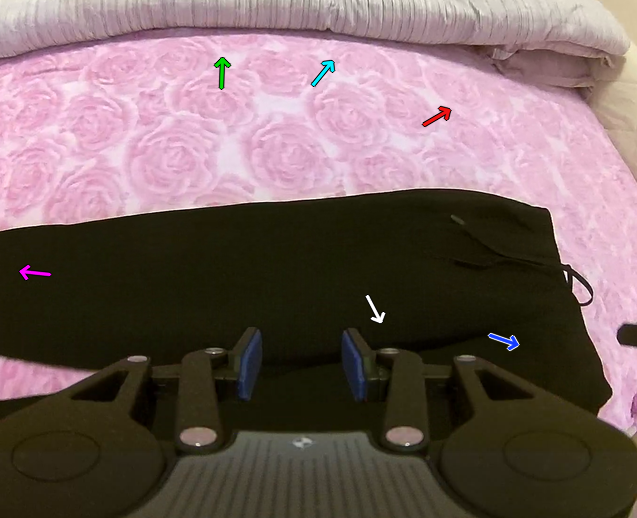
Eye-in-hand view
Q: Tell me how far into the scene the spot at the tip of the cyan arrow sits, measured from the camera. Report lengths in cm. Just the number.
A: 59.2
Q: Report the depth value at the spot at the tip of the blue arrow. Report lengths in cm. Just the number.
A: 38.6
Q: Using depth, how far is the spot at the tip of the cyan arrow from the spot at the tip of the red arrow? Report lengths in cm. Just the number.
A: 24.6
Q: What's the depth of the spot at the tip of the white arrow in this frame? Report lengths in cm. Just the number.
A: 35.6
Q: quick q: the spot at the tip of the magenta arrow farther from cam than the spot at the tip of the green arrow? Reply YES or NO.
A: NO
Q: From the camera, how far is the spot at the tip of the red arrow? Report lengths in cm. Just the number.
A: 62.2
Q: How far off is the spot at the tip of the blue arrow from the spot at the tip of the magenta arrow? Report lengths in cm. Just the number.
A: 59.9
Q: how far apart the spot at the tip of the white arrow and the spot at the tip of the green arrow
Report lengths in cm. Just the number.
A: 50.1
